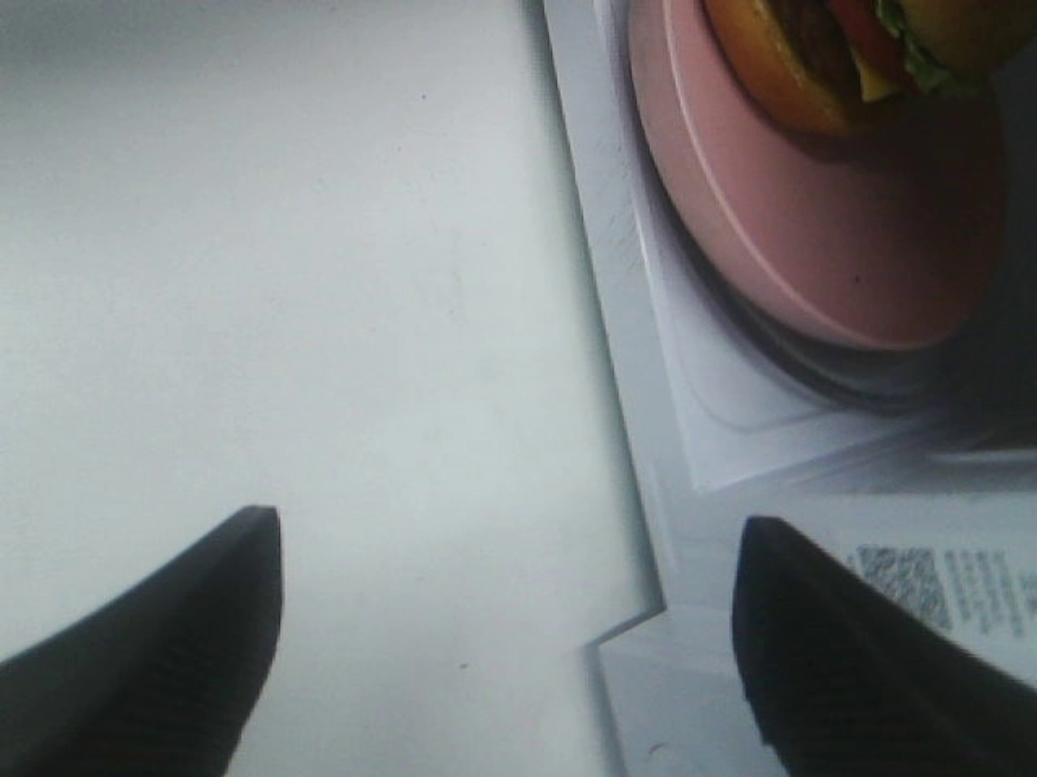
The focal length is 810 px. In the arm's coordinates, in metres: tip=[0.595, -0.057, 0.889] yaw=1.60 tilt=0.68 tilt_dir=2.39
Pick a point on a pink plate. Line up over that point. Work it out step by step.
Pink plate: pixel (866, 238)
Spot straight below the gripper: (265, 503)
Offset right in the picture ≈ 0.217 m
Offset up in the picture ≈ 0.099 m
Picture right, in the arm's axes = (cos(yaw), sin(yaw)) = (cos(1.60), sin(1.60)) = (-0.029, 1.000)
Picture up, in the arm's axes = (-sin(yaw), cos(yaw)) = (-1.000, -0.029)
Move = offset right × picture right + offset up × picture up = 0.217 × (-0.029, 1.000) + 0.099 × (-1.000, -0.029) = (-0.105, 0.214) m
New position = tip + move = (0.595, -0.057) + (-0.105, 0.214) = (0.490, 0.157) m
Length of the move = √((-0.105)² + 0.214²) = 0.238 m
Already lined up (within 0.02 m)? 0.238 ≥ 0.02, so no
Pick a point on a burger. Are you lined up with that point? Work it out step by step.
Burger: pixel (830, 65)
Spot straight below the gripper: (265, 503)
Offset right in the picture ≈ 0.172 m
Offset up in the picture ≈ 0.151 m
Picture right, in the arm's axes = (cos(yaw), sin(yaw)) = (cos(1.60), sin(1.60)) = (-0.029, 1.000)
Picture up, in the arm's axes = (-sin(yaw), cos(yaw)) = (-1.000, -0.029)
Move = offset right × picture right + offset up × picture up = 0.172 × (-0.029, 1.000) + 0.151 × (-1.000, -0.029) = (-0.156, 0.168) m
New position = tip + move = (0.595, -0.057) + (-0.156, 0.168) = (0.439, 0.111) m
Length of the move = √((-0.156)² + 0.168²) = 0.229 m
Lined up (within 0.02 m)? 0.229 ≥ 0.02, so no
